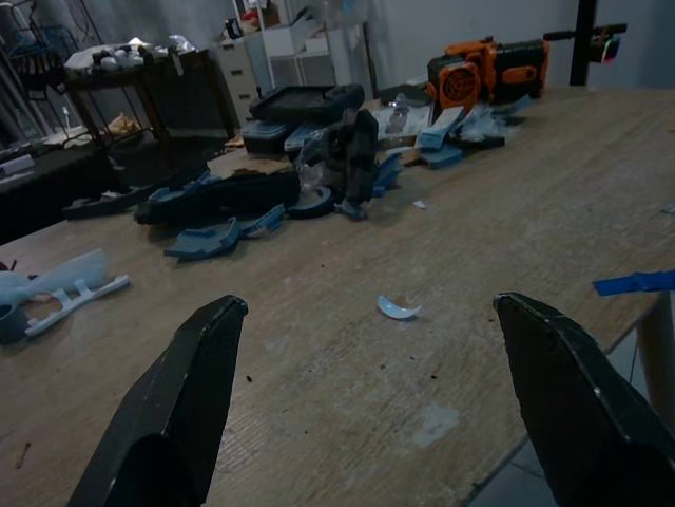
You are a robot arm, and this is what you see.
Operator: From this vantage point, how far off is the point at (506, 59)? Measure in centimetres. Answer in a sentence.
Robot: That's 65.9 centimetres.
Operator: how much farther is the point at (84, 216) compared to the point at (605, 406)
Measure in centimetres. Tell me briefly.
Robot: Roughly 57.6 centimetres.
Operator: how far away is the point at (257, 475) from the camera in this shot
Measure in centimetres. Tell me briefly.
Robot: Depth: 23.4 centimetres.
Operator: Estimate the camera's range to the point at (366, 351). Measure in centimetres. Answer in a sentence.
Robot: I'd estimate 29.9 centimetres.
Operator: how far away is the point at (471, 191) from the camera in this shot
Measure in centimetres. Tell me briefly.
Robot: Somewhere near 46.7 centimetres.
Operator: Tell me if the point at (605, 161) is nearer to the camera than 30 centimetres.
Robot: No.
